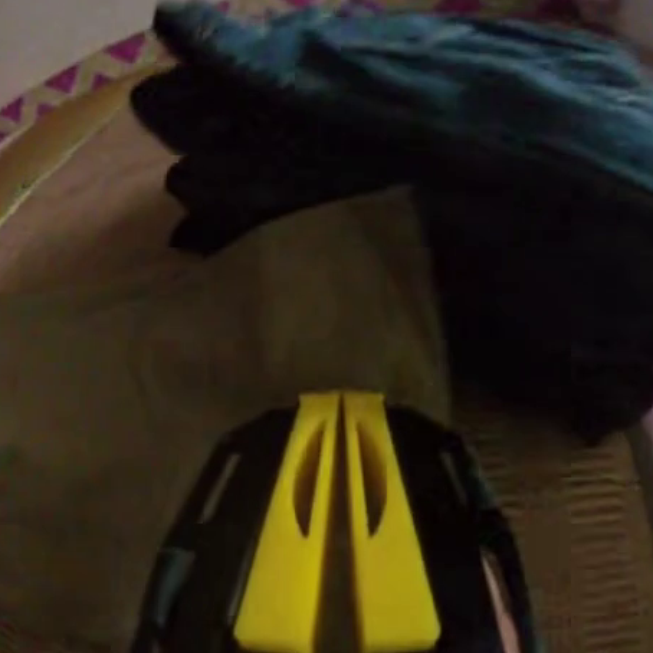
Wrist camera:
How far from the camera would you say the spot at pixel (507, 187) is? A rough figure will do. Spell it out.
nine inches
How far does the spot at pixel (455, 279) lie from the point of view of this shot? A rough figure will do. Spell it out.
ten inches
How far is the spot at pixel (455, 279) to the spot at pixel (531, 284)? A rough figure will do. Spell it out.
two inches
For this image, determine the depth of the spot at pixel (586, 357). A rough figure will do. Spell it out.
ten inches
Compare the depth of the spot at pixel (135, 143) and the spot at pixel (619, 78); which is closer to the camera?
the spot at pixel (619, 78)
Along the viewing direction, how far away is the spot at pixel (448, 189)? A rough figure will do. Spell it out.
nine inches
